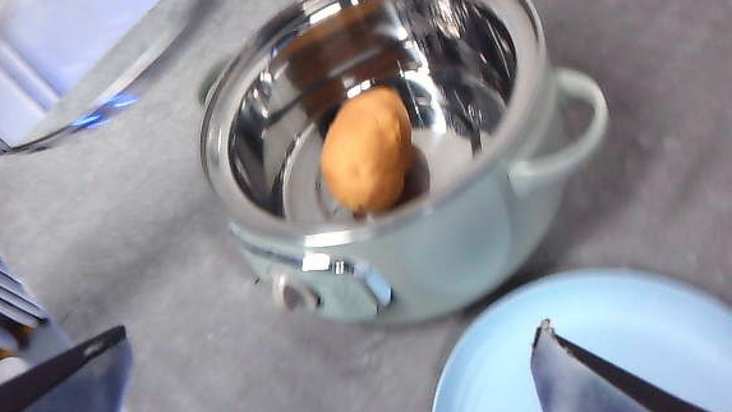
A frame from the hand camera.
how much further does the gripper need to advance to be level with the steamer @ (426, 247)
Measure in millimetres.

Around 188 millimetres.

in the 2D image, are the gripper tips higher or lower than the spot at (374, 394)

Higher.

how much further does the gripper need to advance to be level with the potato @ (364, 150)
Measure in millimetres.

Around 270 millimetres.

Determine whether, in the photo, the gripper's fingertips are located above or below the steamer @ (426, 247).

Below.

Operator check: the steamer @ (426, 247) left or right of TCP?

Right.

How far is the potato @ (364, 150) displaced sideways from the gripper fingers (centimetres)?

Right: 2.2 centimetres.

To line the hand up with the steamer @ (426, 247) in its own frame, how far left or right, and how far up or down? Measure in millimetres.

Right: 54 millimetres; down: 56 millimetres.

